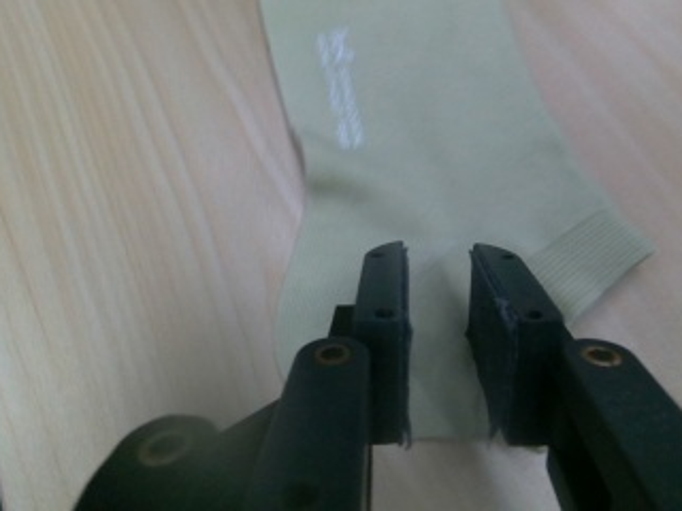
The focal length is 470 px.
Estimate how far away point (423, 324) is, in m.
0.104
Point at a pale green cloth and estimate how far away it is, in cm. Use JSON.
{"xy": [440, 167], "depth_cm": 13.9}
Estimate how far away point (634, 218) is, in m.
0.136
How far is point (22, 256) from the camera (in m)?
0.127
